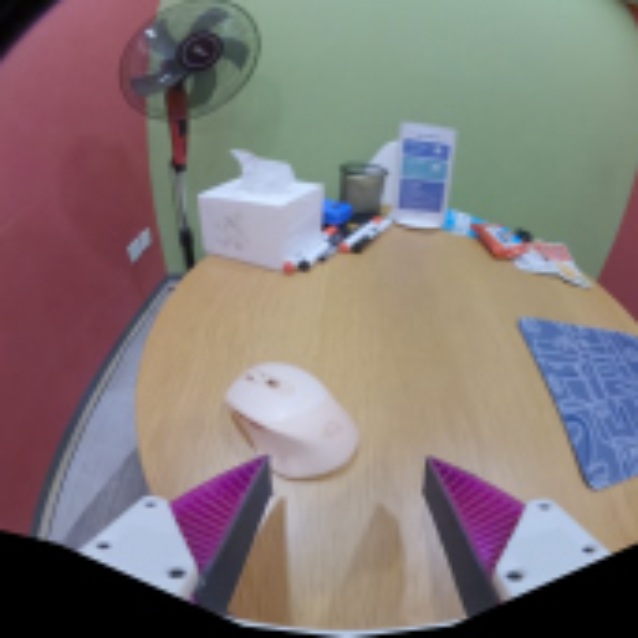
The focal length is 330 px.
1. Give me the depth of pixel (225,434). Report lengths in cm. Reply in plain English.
The depth of pixel (225,434) is 24.2 centimetres.
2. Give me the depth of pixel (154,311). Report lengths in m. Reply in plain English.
Measured from the camera, pixel (154,311) is 1.575 metres away.
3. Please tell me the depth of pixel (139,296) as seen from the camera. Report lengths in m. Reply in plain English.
Along the camera's viewing axis, pixel (139,296) is 1.460 metres out.
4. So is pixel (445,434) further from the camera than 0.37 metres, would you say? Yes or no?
no
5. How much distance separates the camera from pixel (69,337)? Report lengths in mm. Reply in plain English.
From the lens, pixel (69,337) is about 941 millimetres away.
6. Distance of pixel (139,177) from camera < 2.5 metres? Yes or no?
yes
